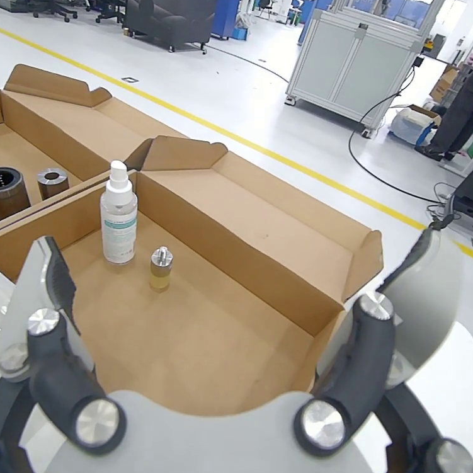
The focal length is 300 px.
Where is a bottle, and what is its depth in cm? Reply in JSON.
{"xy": [119, 225], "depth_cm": 34.6}
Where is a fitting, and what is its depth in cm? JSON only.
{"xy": [161, 269], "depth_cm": 35.1}
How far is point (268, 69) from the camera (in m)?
4.004
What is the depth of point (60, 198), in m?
0.366
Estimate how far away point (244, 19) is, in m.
5.200
